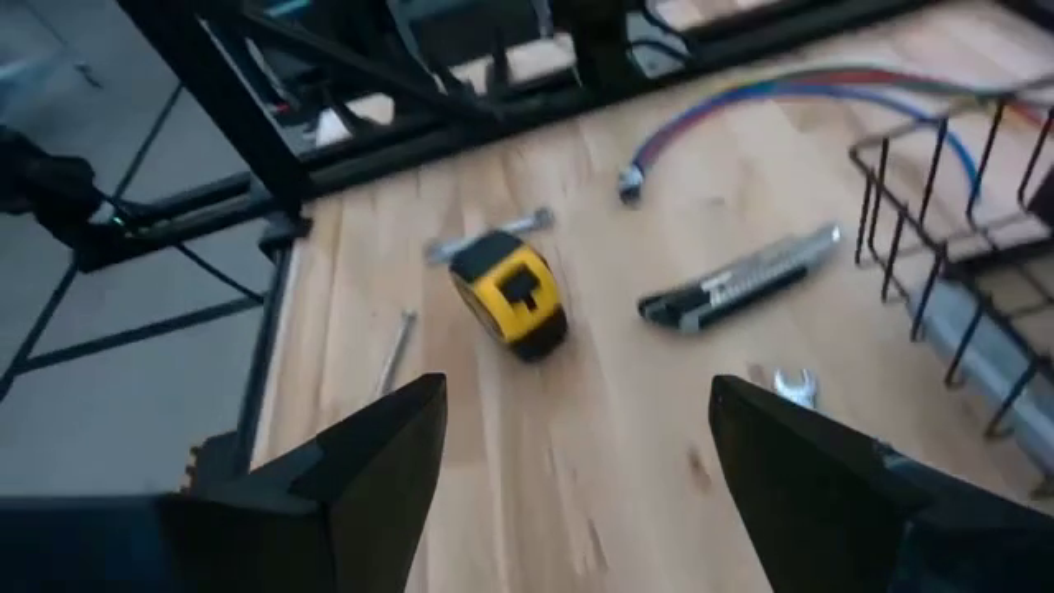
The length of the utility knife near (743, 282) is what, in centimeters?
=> 14.5 cm
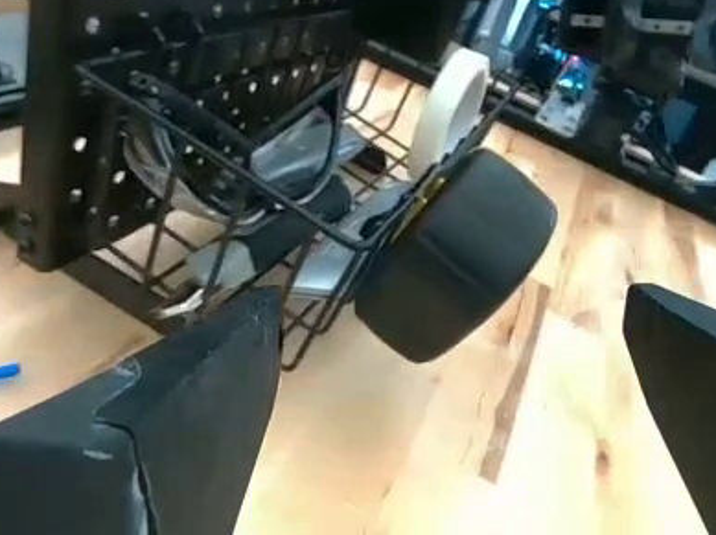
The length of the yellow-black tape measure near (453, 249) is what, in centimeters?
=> 9.3 cm
